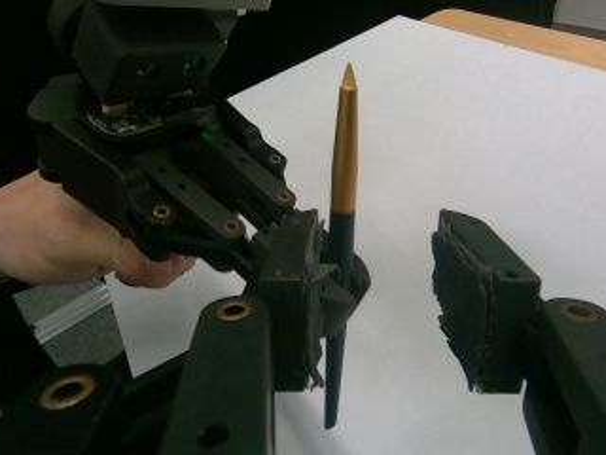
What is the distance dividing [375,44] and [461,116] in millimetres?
218

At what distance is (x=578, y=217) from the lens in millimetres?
275

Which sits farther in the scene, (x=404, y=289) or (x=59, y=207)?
(x=404, y=289)

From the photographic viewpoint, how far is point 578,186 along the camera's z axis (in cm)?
29.4

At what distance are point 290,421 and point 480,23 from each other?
58.7cm

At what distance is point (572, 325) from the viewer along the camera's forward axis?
6.3cm

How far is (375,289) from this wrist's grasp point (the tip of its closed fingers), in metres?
0.178

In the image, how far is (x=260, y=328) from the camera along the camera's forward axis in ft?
0.210

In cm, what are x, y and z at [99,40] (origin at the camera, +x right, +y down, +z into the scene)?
(-6.9, -6.4, 14.7)

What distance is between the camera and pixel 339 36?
1164 millimetres

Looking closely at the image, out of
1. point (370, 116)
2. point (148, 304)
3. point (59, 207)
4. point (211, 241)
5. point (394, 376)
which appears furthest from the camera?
point (370, 116)

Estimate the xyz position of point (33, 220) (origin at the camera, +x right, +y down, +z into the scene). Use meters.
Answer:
(-0.121, -0.003, 0.196)

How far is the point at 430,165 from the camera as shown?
0.356m

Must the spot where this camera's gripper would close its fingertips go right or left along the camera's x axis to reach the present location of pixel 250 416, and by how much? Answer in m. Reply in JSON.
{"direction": "left", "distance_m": 0.025}

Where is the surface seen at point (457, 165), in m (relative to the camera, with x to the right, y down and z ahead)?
(0.134, -0.053, 0.347)

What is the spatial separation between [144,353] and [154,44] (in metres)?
0.222

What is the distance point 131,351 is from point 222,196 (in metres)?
0.180

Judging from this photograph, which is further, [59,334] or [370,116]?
[59,334]

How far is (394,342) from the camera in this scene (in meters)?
0.252

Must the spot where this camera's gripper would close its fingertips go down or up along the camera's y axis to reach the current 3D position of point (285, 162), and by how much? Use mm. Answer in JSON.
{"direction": "up", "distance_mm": 36}

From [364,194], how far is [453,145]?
0.098m

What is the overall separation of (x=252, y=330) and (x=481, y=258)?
0.153 ft

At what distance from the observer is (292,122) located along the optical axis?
465 mm

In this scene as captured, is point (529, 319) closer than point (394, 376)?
Yes

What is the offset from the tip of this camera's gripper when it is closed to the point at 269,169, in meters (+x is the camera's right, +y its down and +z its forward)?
(-0.033, -0.032, 0.071)

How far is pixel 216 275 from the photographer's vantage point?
1.096ft

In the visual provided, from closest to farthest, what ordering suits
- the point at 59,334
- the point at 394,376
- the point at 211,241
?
the point at 211,241 < the point at 394,376 < the point at 59,334
